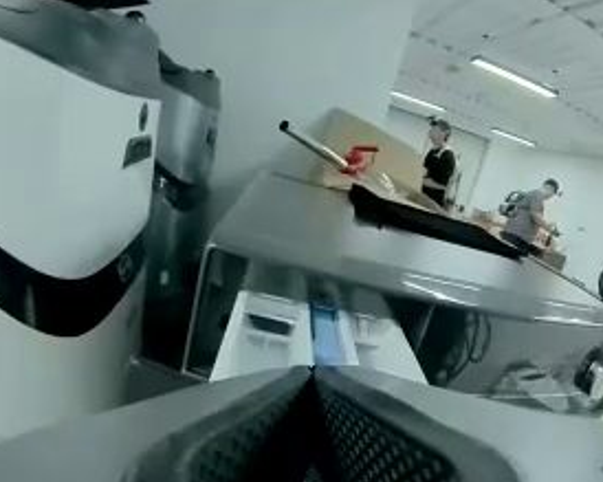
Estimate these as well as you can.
Q1. Which one's further back, pixel 137,423 or the spot at 289,337?
A1. spot at 289,337

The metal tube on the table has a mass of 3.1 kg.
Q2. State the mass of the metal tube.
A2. 3.1 kg

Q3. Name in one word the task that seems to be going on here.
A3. Manipulation

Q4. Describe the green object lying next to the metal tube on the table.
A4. The object next to the metal tube is red, not green.

Q5. Quick sanity check: pixel 593,174 more than 5.8 feet out from the camera? Yes or no?
A5. yes

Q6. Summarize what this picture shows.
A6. A gripper's dark textured jaws point toward a metallic table with white compartments beneath it, with assorted items on top and two people in the background of a bright room.

